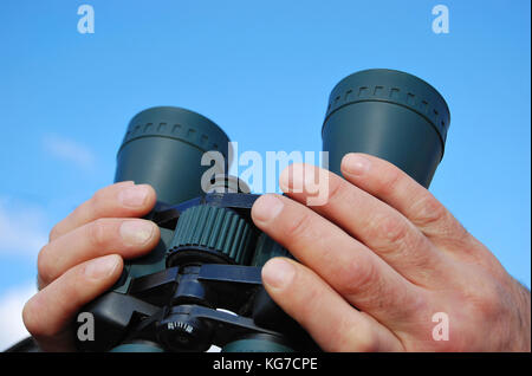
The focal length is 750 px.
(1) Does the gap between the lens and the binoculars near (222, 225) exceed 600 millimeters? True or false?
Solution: False
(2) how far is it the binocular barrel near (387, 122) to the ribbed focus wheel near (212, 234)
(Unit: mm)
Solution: 100 millimeters
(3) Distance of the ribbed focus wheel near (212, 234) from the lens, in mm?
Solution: 345 millimeters
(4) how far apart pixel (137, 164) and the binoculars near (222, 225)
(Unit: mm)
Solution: 88 millimeters
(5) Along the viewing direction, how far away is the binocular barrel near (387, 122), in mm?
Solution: 363 millimeters
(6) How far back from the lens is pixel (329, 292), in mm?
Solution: 293 millimeters
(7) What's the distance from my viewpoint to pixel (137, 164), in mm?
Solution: 412 millimeters
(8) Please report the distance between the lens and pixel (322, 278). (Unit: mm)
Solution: 299 millimeters
